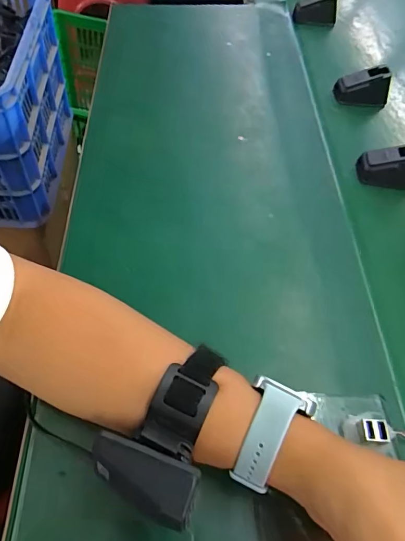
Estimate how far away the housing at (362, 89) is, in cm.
54.0
